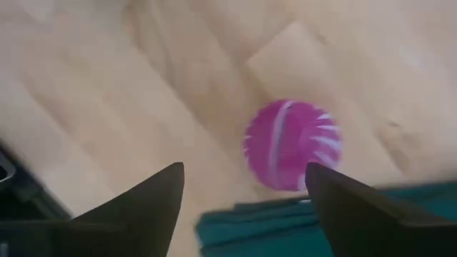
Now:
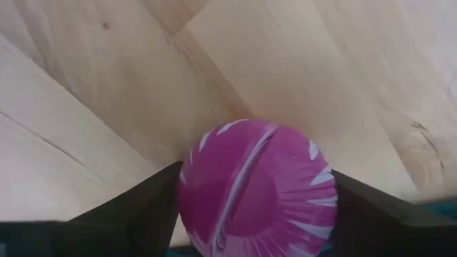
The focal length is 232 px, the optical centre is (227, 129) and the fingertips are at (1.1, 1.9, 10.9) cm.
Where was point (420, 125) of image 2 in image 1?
[396, 124]
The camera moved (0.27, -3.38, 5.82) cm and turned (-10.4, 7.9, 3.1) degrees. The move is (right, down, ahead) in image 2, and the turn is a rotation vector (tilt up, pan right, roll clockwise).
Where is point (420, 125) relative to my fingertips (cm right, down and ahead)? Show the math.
In image 1: (396, 124)
Lens distortion: small
With the camera's turn undone = (396, 124) rotated by (10.4, -7.9, -3.1) degrees = (353, 76)
Parallax in x = 353 - 420 = -67 px
Pixels from centre = 353 - 227 = 126 px
Depth = (focal length * move right - pixels from centre * move ahead) / parallax = (232 * 0.27 - 126 * 5.82) / (-67) = (62.64 - 733.32) / (-67) = -670.68 / (-67) = 10.0 cm
Right of the camera ~ 8.5 cm
Down from the camera ~ -0.2 cm
From the fingertips = (right, down, depth) - fingertips = (8.5, -0.2, 10.0) - (1.1, 1.9, 10.9) = (7.4, -2.1, -0.9) cm
Would closing now pinch that exact spot? no
